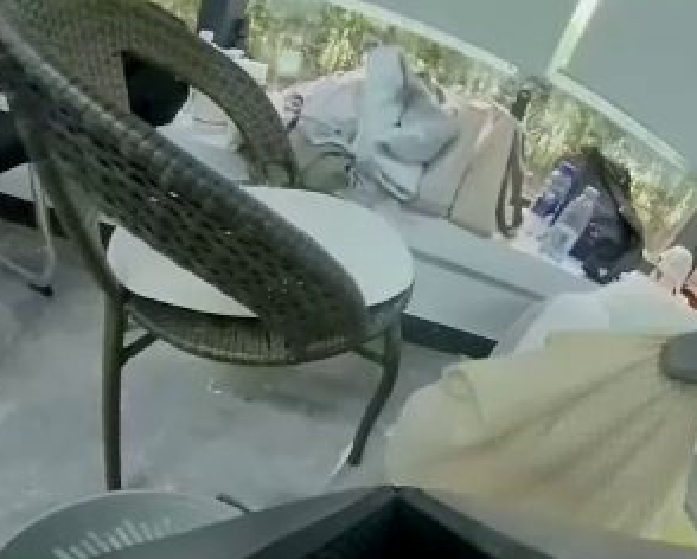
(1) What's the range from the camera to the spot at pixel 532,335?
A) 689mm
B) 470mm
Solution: B
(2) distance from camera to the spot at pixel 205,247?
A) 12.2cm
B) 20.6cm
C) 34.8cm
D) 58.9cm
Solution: B
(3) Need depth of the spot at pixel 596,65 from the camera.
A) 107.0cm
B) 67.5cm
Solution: B
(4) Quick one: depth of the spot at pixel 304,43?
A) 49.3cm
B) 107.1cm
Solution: B
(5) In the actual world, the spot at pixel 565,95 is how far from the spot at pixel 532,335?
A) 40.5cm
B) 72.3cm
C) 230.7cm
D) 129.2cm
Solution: B
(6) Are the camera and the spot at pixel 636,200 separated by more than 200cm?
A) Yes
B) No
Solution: B
